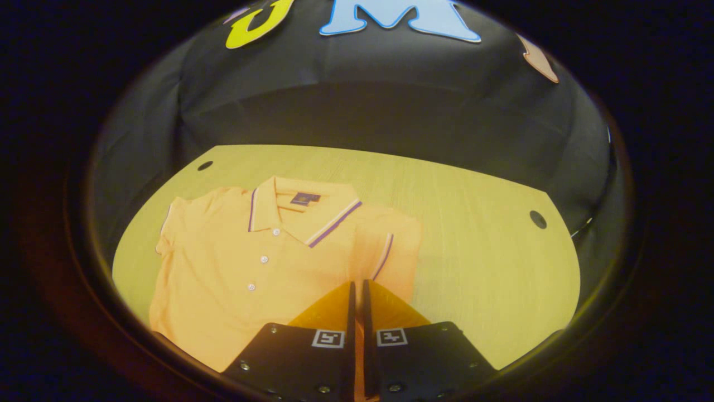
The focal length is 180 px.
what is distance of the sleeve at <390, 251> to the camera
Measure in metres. About 0.205 metres.
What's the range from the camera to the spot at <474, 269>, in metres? About 0.194 metres.
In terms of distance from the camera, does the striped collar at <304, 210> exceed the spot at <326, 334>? Yes.
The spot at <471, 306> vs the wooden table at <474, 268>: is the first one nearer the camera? Yes.
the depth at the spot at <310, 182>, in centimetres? About 30.4 centimetres.
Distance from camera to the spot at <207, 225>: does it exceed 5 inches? Yes.
